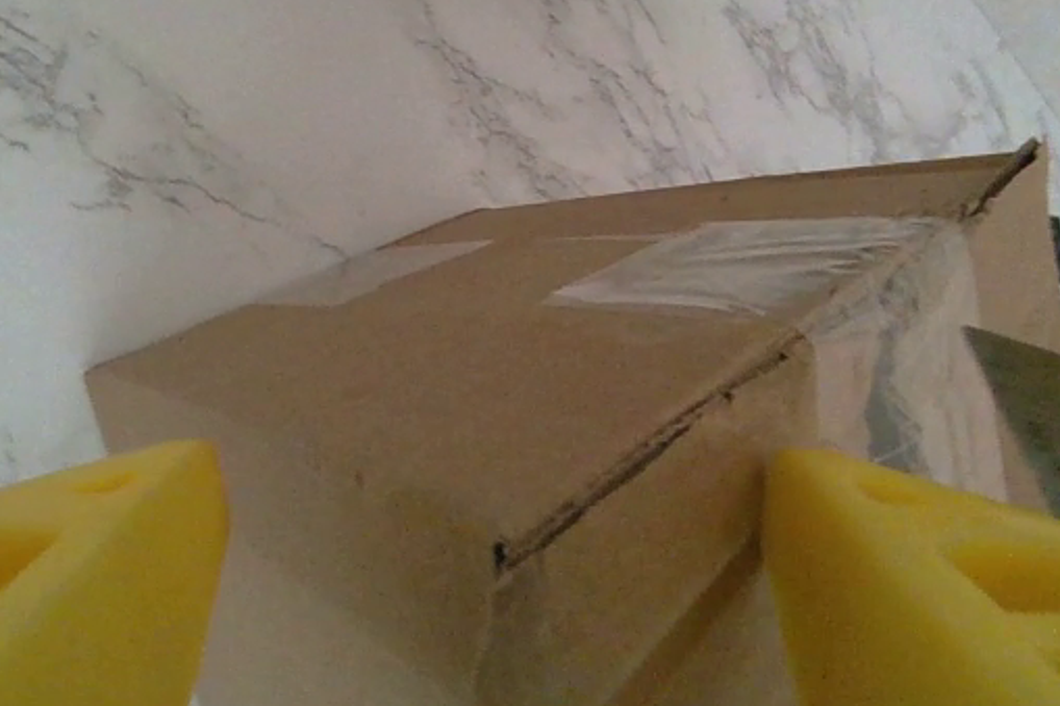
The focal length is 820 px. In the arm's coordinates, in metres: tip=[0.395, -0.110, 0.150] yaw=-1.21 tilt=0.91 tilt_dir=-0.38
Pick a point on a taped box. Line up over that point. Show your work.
Taped box: pixel (498, 430)
Where the gripper would land: (492, 488)
Error right in the picture ~ -0.004 m
Error up in the picture ~ 0.007 m
Picture right, in the arm's axes = (cos(yaw), sin(yaw)) = (cos(-1.21), sin(-1.21)) = (0.353, -0.936)
Picture up, in the arm's axes = (-sin(yaw), cos(yaw)) = (0.936, 0.353)
Move = error right * picture right + error up * picture up = -0.004 * (0.353, -0.936) + 0.007 * (0.936, 0.353) = (0.005, 0.006) m
Goal = tip + move = (0.395, -0.110) + (0.005, 0.006) = (0.400, -0.104) m
Length of the move = sqrt(0.005**2 + 0.006**2) = 0.008 m
Lined up before the move (within 0.02 m)? 0.008 < 0.02, so yes
